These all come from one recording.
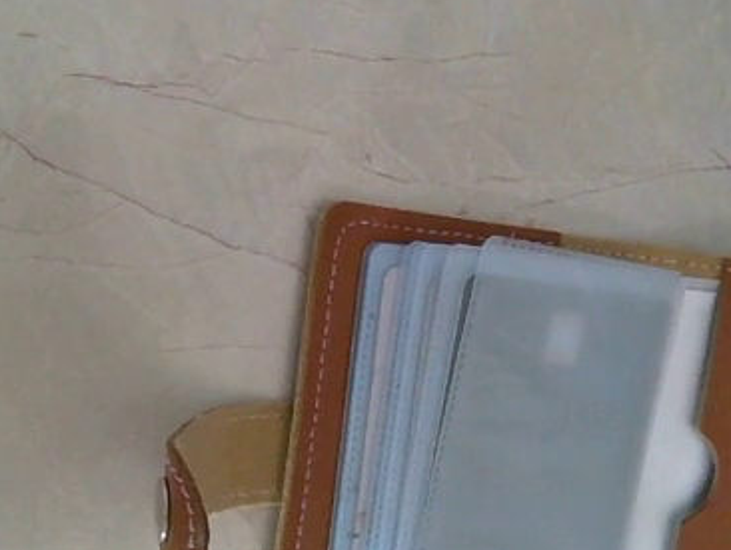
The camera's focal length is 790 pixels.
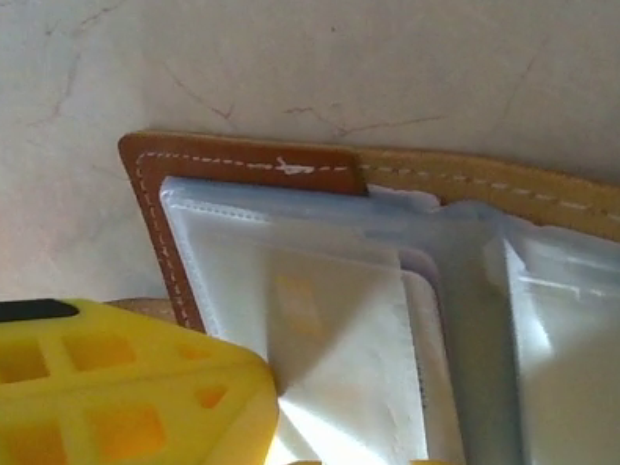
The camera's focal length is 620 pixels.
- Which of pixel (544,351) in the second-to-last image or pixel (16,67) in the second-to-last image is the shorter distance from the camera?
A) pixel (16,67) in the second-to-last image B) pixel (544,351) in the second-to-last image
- A)
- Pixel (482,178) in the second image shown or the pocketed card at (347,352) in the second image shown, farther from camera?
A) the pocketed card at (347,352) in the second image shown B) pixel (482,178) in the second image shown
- A)
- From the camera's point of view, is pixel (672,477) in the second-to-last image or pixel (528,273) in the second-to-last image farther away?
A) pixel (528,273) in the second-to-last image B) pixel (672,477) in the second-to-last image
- B)
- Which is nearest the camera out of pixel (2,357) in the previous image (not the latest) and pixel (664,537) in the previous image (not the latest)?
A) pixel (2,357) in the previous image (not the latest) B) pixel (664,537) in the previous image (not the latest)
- A)
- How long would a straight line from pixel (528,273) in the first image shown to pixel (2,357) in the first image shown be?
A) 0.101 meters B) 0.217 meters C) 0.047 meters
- A)
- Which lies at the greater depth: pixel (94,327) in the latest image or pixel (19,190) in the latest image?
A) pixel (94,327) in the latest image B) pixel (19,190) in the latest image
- B)
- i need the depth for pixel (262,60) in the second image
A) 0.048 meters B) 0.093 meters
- B)
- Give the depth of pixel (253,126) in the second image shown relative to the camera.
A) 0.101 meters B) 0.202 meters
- A)
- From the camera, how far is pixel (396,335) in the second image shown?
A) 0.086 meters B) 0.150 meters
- A)
